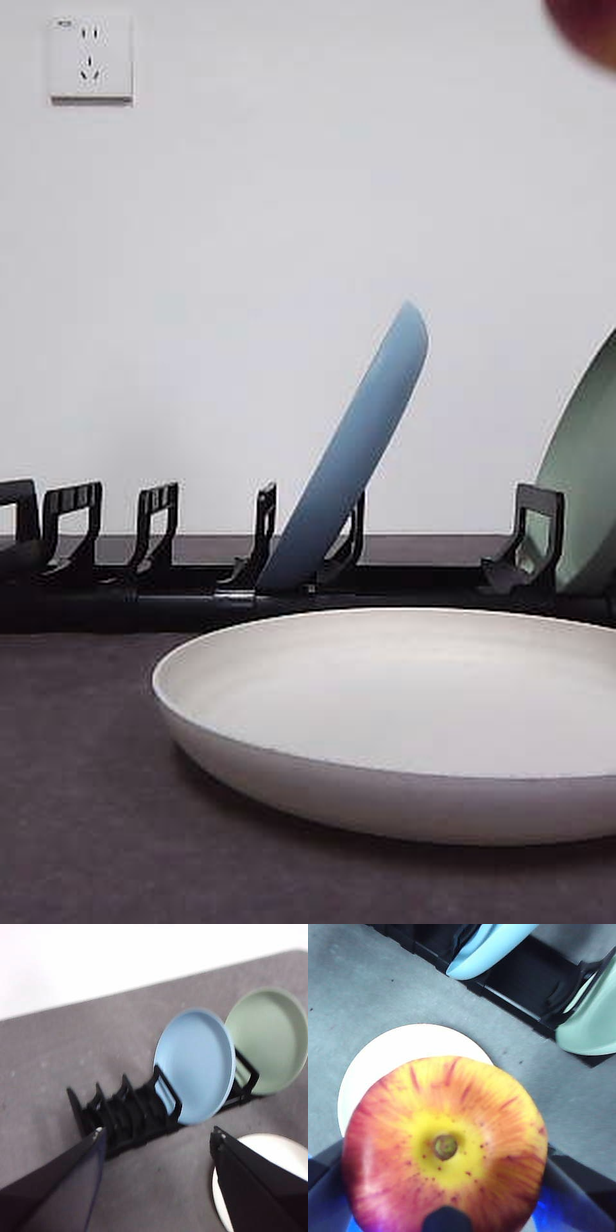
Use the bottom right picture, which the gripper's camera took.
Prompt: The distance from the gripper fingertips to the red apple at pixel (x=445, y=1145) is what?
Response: 5 centimetres.

